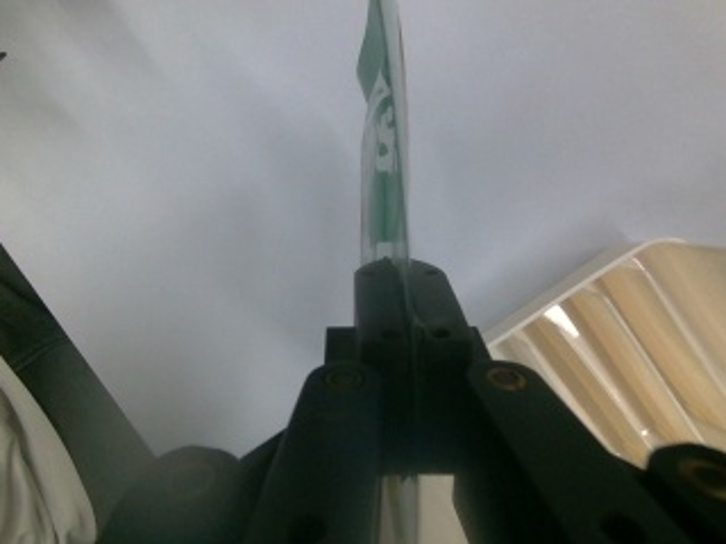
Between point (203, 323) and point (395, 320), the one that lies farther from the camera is point (203, 323).
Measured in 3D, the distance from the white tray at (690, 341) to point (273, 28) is 332 mm.
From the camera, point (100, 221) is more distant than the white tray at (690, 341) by 47 mm.
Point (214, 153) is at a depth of 338 mm.
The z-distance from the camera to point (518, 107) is 325 mm.
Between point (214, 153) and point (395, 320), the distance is 286 mm.
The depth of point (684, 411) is 323 mm.
